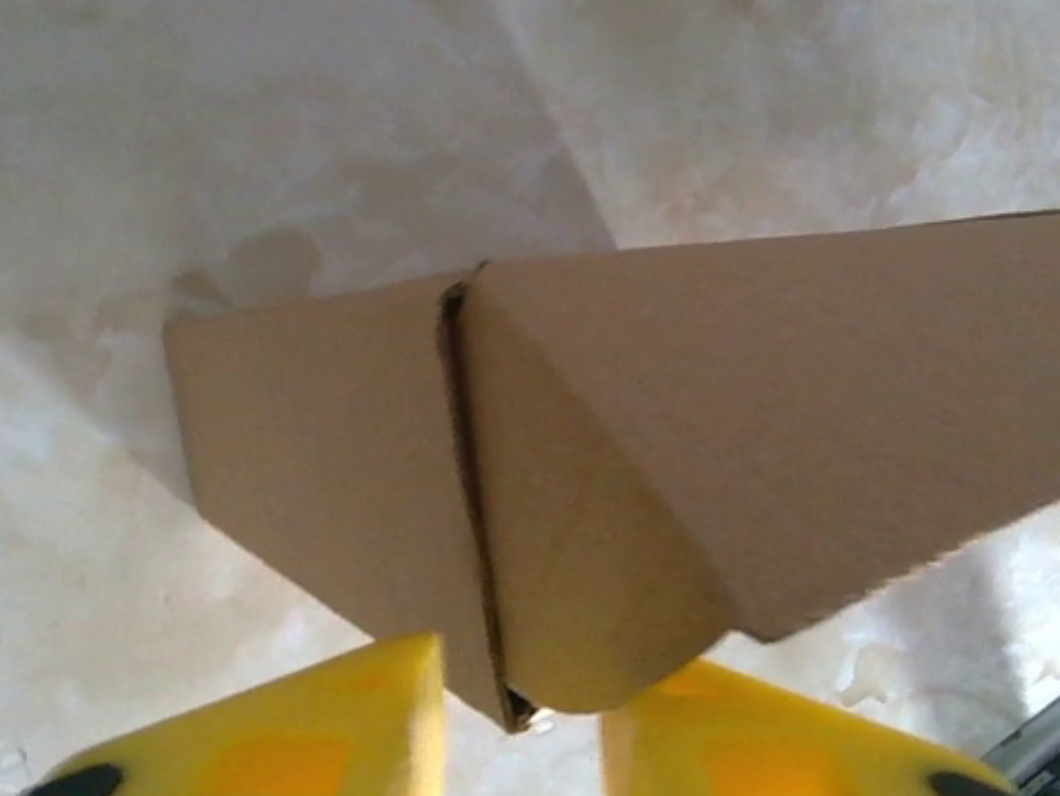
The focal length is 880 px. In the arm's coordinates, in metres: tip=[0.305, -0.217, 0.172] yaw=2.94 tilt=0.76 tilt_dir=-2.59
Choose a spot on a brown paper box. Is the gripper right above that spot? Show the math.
Brown paper box: at (583, 465)
Where the gripper would land: (508, 673)
Error right in the picture ≈ -0.004 m
Error up in the picture ≈ 0.025 m
Picture right, in the arm's axes = (cos(yaw), sin(yaw)) = (cos(2.94), sin(2.94)) = (-0.980, 0.200)
Picture up, in the arm's axes = (-sin(yaw), cos(yaw)) = (-0.200, -0.980)
Move = error right * picture right + error up * picture up = -0.004 * (-0.980, 0.200) + 0.025 * (-0.200, -0.980) = (-0.001, -0.025) m
New position = tip + move = (0.305, -0.217) + (-0.001, -0.025) = (0.304, -0.242) m
Distance to move = sqrt((-0.001)^2 + (-0.025)^2) = 0.025 m
Lined up (within 0.02 m)? 0.025 >= 0.02, so no
